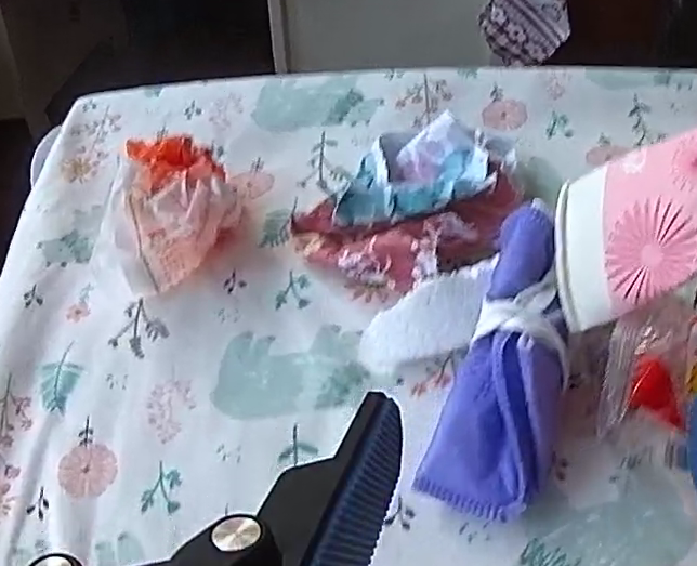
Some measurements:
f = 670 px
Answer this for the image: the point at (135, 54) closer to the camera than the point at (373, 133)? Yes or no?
no

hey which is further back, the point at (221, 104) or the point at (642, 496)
point at (221, 104)

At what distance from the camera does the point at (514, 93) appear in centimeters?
33.1

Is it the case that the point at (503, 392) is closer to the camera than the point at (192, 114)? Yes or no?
yes

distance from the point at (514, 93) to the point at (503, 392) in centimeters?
19.8

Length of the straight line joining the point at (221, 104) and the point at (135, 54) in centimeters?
123.1

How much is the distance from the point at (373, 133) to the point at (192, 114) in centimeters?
10.1

